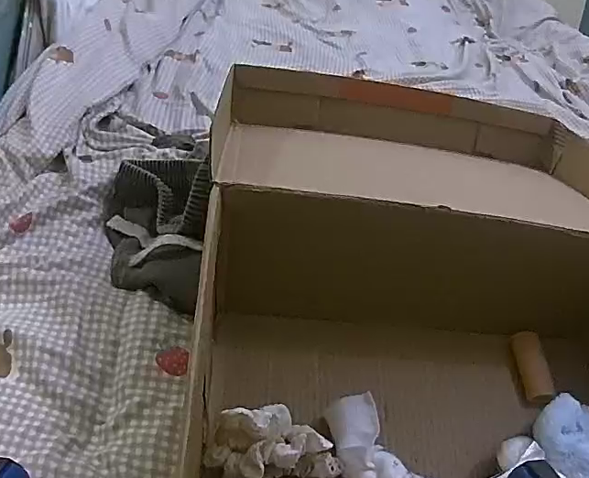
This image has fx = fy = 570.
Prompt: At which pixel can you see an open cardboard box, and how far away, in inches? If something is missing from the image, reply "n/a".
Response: <421, 260>, 13.1 inches

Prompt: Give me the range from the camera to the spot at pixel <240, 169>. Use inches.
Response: 12.8 inches.

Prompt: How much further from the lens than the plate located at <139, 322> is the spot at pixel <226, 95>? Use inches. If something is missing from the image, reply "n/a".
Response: n/a

